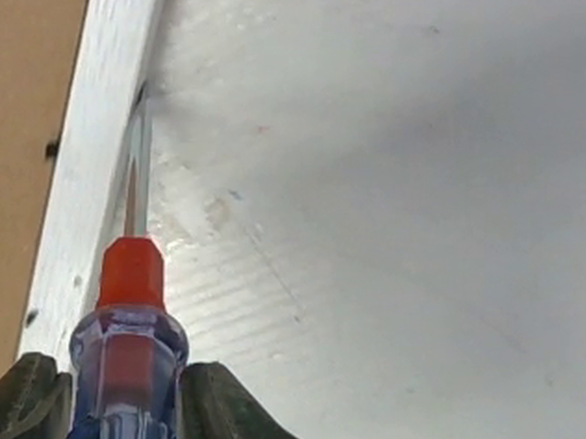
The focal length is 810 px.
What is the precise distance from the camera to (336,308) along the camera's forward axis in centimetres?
21.7

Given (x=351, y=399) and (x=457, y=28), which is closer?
(x=457, y=28)

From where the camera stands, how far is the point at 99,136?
19.6 cm

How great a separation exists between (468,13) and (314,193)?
5.4 cm

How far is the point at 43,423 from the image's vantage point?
0.341 ft

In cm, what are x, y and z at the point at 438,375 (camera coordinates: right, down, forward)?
(3.8, 4.2, 22.3)

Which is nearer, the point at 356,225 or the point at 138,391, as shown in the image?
the point at 138,391

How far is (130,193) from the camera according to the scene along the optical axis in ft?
0.656

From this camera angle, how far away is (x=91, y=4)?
187 mm

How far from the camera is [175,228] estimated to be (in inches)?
8.26

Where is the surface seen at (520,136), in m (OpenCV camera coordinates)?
(0.052, -0.019, 0.205)

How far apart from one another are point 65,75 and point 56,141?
0.056 feet

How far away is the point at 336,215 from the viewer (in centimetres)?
21.0

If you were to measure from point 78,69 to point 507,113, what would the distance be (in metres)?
0.102

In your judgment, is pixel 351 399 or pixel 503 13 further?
pixel 351 399

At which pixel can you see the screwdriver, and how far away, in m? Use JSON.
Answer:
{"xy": [130, 282], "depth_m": 0.141}

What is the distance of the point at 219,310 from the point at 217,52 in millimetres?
67

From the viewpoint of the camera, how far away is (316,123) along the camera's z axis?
203 millimetres
